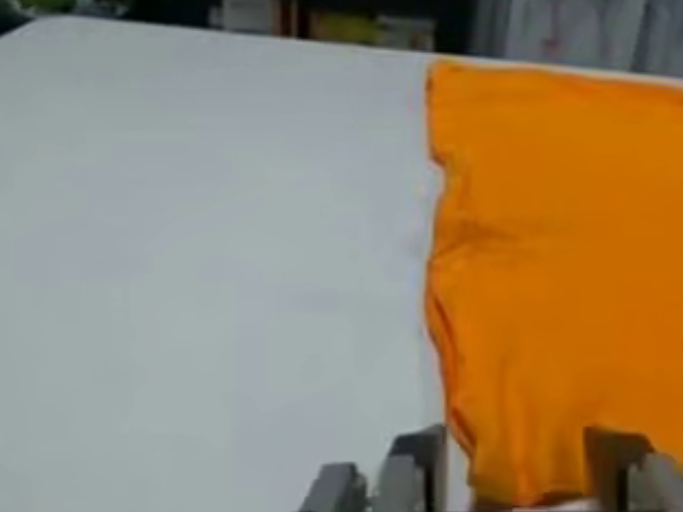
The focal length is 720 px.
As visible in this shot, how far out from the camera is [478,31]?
1766 millimetres

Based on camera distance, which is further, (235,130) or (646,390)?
(235,130)

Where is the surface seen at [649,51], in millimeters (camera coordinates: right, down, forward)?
(849, -572, 1890)

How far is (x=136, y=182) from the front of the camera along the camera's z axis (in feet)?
1.30

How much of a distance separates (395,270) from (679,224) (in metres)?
0.16

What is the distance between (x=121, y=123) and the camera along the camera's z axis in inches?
18.38

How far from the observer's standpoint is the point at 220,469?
0.739ft

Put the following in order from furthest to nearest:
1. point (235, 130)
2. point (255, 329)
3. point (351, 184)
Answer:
point (235, 130), point (351, 184), point (255, 329)

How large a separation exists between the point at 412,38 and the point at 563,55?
411 millimetres

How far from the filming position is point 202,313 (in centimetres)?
29.5

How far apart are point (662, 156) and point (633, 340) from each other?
0.721 feet

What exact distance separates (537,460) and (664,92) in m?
0.44

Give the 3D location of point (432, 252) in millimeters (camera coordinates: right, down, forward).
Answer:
(42, -1, 331)

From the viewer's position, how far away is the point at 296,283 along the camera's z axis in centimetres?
31.5

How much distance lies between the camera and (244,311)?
296 millimetres

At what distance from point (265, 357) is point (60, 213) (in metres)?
0.15

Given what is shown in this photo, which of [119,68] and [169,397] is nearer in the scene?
[169,397]

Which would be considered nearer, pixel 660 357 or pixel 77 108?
pixel 660 357

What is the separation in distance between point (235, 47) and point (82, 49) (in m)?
0.11

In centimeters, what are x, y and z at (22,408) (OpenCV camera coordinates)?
(-9.9, 4.9, 25.1)

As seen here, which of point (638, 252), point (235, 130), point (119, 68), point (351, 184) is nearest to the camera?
point (638, 252)

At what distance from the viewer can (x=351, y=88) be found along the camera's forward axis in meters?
0.54

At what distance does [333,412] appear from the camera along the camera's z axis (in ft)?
0.81
